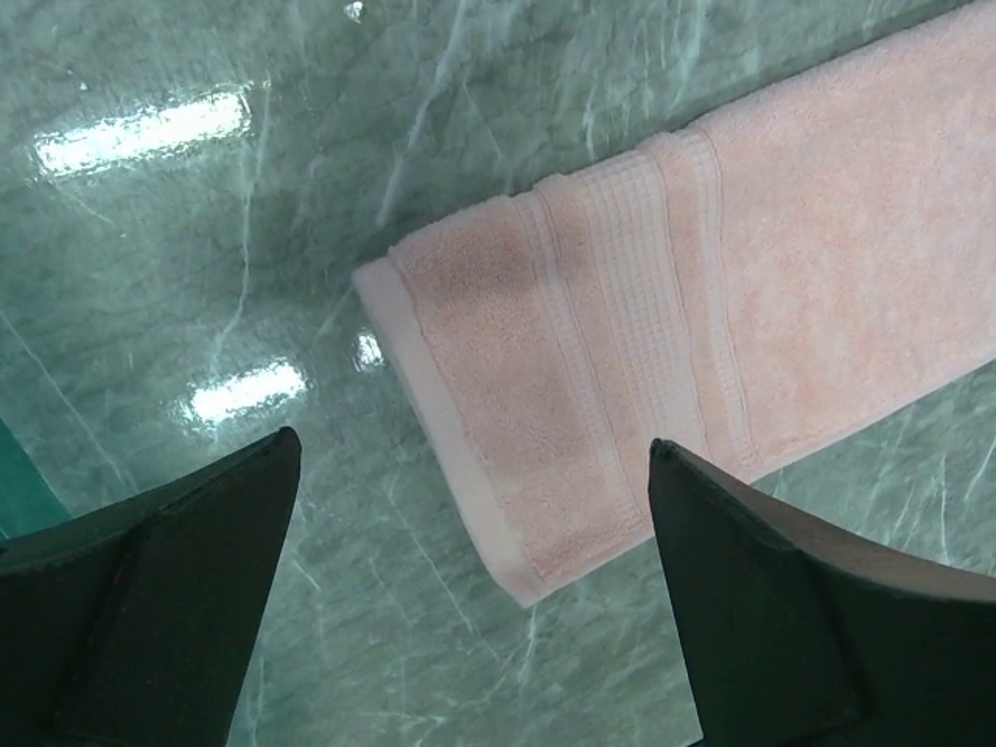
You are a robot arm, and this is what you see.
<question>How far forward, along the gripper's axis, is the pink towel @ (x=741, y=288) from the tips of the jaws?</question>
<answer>118mm</answer>
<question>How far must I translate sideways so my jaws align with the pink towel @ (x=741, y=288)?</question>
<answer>111mm to the right</answer>
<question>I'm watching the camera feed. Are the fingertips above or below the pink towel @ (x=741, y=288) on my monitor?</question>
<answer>below</answer>
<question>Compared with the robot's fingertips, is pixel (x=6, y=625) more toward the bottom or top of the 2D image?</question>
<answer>bottom</answer>
